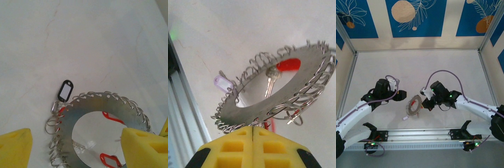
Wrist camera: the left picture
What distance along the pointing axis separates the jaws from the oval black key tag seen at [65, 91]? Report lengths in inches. 6.0 in
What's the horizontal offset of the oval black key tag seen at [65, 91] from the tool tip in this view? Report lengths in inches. left: 0.7 in
